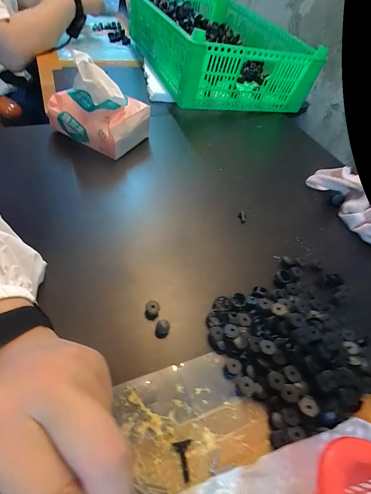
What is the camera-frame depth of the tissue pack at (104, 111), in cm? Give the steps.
Opposite edges: (56, 92), (148, 137)
Physical size parallel to the image plane ≈ 16.0 cm
Apparent size = √((148 - 56)² + (137 - 92)²) = 102 px
Focal length ≈ 240 px
Distance = focal length × physical size / apparent size = 240 × 16.0 / 102 = 37.6 cm
